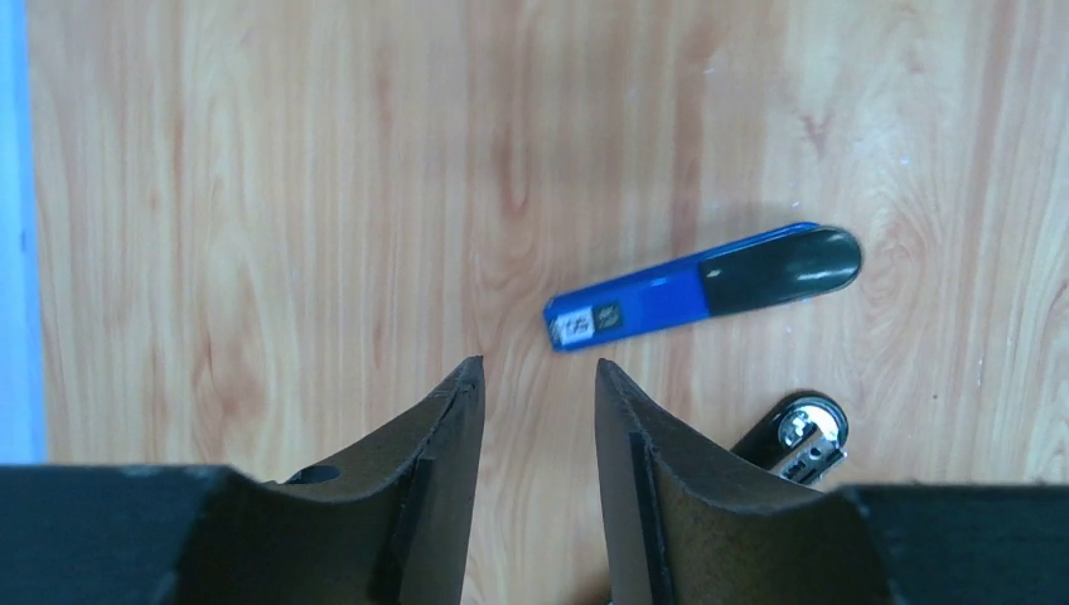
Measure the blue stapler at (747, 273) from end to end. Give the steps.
True span ≈ 14.2 cm
Opposite edges: (546, 324), (859, 245)
Apparent span = √((859 − 546)² + (324 − 245)²) = 323 px
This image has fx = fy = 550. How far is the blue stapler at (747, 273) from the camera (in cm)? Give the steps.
Depth = focal length × true span ÷ apparent span = 550 × 14.2 ÷ 323 = 24.2 cm
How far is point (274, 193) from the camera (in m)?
0.338
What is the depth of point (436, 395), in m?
0.113
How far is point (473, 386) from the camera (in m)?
0.121
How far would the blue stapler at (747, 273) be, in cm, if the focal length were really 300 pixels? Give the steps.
Depth = focal length × true span ÷ apparent span = 300 × 14.2 ÷ 323 = 13.2 cm
